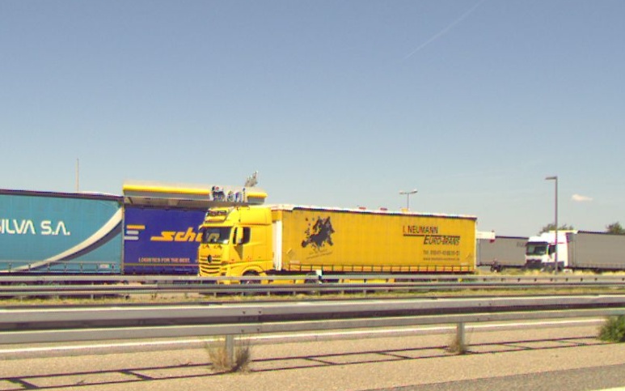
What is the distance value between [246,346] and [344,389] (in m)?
1.65

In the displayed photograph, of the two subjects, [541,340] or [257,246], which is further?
[257,246]

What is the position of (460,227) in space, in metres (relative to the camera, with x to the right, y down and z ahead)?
(7.70, 1.71, 45.04)

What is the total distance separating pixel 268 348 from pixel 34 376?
3.62 m

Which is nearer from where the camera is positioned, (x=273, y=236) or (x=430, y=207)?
(x=273, y=236)

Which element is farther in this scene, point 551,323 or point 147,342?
point 551,323

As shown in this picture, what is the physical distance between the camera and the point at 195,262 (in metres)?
36.1

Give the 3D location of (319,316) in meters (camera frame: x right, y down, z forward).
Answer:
(0.07, 1.39, 9.67)

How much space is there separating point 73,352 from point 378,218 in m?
31.9

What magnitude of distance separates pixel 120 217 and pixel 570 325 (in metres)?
20.3

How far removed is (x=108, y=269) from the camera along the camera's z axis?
28092 mm

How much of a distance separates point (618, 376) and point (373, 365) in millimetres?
2640

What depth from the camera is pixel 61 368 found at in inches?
330

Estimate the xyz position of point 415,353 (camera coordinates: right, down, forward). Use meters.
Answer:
(1.30, 1.98, 10.72)

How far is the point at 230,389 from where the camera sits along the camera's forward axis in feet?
24.5

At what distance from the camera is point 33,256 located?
2914cm

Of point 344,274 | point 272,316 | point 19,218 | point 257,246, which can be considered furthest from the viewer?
point 344,274

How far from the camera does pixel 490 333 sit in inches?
542

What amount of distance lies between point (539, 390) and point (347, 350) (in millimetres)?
2947

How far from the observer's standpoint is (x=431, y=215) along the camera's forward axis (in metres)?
43.5

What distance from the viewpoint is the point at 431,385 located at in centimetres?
822

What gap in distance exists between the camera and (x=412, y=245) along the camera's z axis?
42503 millimetres

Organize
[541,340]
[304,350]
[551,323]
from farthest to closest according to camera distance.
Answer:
[551,323], [541,340], [304,350]
